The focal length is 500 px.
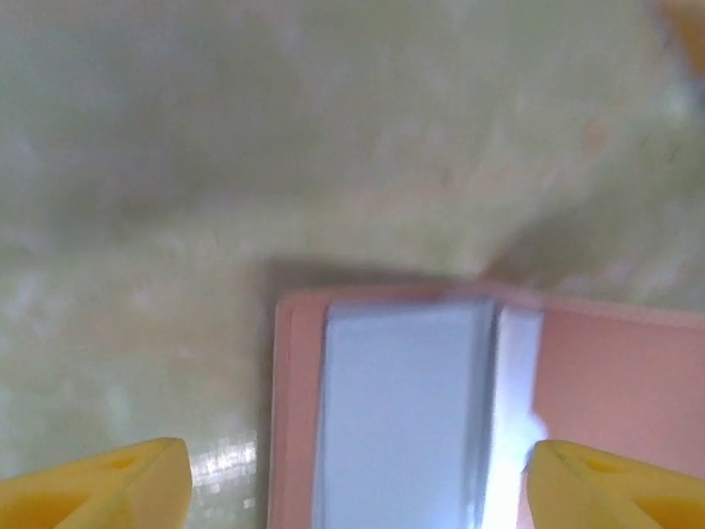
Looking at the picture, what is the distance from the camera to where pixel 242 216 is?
15.5 centimetres

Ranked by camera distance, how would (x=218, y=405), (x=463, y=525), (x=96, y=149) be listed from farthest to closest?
(x=463, y=525)
(x=218, y=405)
(x=96, y=149)

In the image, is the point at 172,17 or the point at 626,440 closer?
the point at 172,17

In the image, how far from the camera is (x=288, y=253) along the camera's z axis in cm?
16.1

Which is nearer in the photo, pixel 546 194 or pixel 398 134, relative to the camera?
pixel 398 134

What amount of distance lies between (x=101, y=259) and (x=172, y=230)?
0.070 feet

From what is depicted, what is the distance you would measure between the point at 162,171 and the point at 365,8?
0.081 m

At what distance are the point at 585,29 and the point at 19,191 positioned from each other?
0.640ft

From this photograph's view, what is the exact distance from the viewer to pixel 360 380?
161 mm

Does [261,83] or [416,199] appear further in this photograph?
[416,199]

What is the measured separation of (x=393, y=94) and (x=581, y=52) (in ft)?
0.257

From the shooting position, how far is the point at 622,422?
0.539ft

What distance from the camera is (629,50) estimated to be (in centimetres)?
19.3

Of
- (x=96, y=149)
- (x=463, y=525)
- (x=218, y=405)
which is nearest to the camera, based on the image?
(x=96, y=149)

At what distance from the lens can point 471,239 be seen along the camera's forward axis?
0.182 meters

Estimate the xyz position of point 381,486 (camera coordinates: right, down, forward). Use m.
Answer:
(0.010, 0.077, 0.171)

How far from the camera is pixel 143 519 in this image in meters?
0.077

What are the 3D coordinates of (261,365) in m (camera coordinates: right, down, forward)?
(-0.030, 0.033, 0.163)

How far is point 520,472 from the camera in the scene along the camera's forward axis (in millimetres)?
189

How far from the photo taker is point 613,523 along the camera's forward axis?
0.200 ft

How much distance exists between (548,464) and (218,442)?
115 millimetres

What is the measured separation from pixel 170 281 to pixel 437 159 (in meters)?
0.096

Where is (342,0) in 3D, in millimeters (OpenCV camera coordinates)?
(-3, -81, 155)
